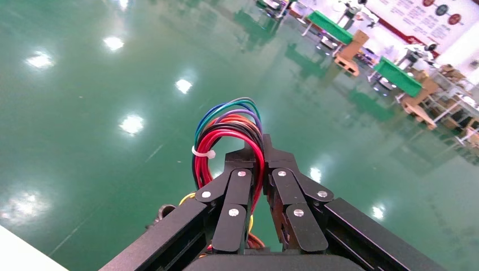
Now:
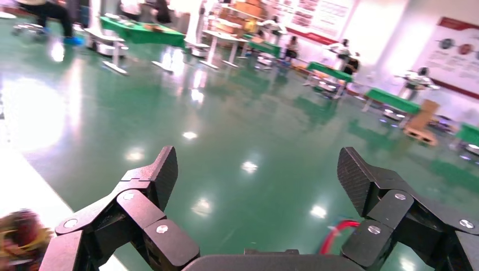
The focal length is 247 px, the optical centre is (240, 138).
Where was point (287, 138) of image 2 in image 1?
[221, 55]
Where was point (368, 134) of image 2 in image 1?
[303, 60]
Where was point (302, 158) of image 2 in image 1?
[235, 79]
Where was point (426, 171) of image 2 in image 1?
[345, 100]
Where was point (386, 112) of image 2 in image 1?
[323, 38]
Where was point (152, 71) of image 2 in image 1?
out of view
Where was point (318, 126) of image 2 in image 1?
[257, 46]
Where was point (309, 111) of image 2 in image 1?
[250, 29]
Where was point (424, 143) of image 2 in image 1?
[349, 73]
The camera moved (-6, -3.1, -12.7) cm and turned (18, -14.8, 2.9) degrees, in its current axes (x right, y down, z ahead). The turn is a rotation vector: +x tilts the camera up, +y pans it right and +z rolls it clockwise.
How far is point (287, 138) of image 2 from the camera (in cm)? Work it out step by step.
Same point in image 1: (221, 55)
Lens distortion: small
Corrected for the turn = (221, 55) rotated by (-18, 14.8, -2.9) degrees = (283, 135)
Disparity in x = 283 − 287 = -4 px, too small to triangulate
Depth ≈ 227.8 cm
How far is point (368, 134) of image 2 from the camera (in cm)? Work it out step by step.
Same point in image 1: (303, 60)
Lens distortion: small
Corrected for the turn = (303, 60) rotated by (-18, 14.8, -2.9) degrees = (370, 132)
Disparity in x = 370 − 368 = 2 px, too small to triangulate
Depth ≈ 282.6 cm
